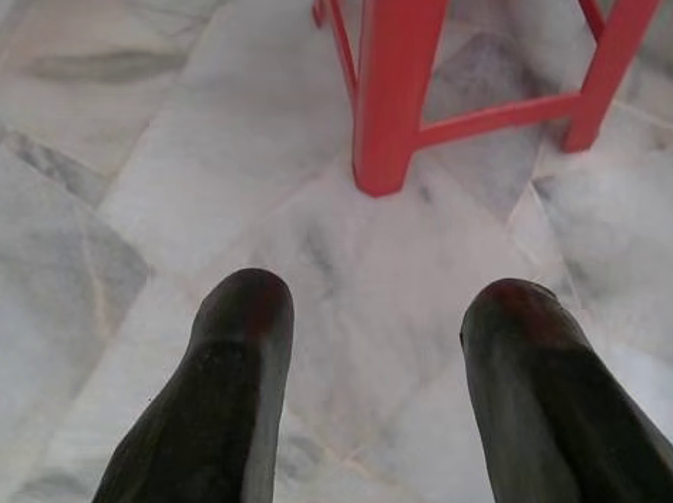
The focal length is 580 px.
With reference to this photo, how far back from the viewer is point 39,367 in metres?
0.774

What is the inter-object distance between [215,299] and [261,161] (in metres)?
0.757

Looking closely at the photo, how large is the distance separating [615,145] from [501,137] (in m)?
0.160

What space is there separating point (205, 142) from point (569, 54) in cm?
55.2

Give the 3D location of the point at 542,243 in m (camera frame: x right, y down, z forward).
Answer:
(0.276, -0.010, 0.770)

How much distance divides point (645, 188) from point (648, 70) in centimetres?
19.1

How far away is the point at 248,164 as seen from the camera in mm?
840

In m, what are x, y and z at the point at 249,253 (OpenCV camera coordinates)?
(-0.119, 0.003, 0.793)

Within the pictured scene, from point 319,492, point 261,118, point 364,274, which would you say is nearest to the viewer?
point 319,492

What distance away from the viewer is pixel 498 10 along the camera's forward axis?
0.892m

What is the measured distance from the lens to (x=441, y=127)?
2.244 ft

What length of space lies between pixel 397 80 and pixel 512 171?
29.0 cm

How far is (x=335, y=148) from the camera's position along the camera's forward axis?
2.743ft

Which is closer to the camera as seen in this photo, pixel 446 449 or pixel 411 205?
pixel 446 449

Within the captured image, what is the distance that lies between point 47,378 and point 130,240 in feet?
0.711

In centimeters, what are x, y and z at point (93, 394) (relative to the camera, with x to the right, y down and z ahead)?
(-32.3, 19.0, 75.5)

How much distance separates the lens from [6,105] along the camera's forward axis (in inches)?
35.34

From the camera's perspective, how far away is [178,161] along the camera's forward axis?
85.0cm

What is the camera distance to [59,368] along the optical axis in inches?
30.29

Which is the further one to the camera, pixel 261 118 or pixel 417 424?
pixel 261 118

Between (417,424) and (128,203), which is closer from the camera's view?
(417,424)

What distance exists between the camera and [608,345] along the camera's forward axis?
28.39 inches

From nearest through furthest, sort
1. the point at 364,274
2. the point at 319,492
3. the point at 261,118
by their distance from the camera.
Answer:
1. the point at 319,492
2. the point at 364,274
3. the point at 261,118
